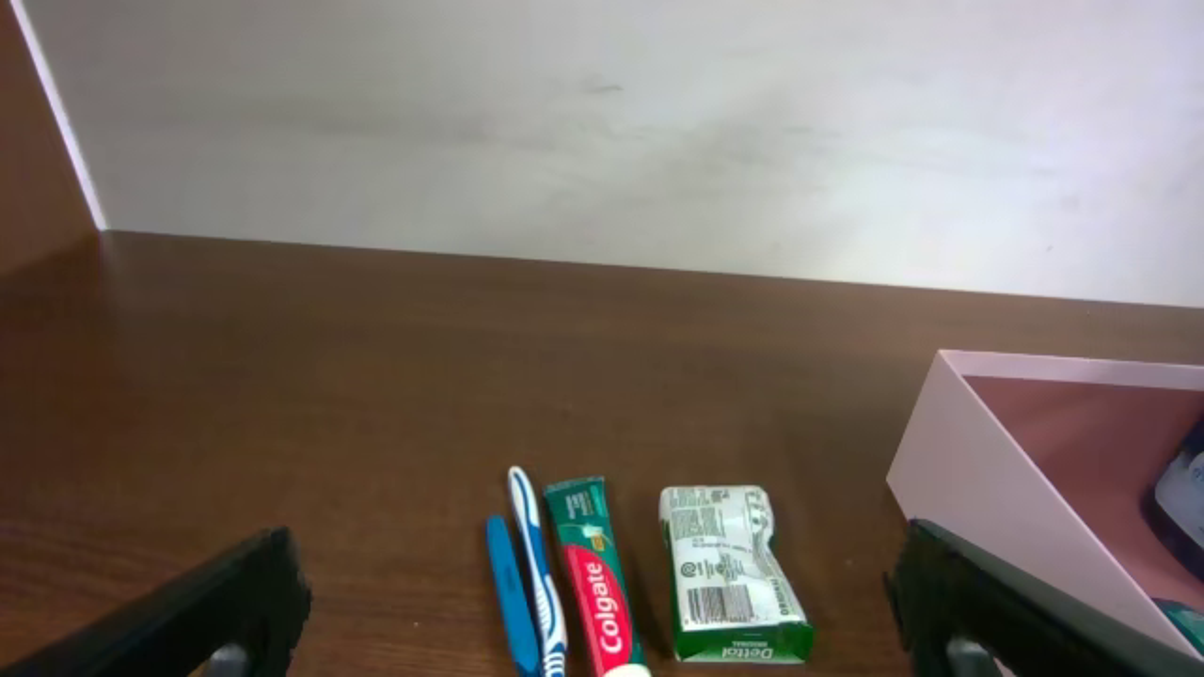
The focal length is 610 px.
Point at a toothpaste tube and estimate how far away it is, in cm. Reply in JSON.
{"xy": [574, 497], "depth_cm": 32.9}
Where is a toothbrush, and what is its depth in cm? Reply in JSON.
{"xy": [550, 612], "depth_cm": 26.3}
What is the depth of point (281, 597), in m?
0.089
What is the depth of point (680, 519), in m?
0.296
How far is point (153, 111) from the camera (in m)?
0.590
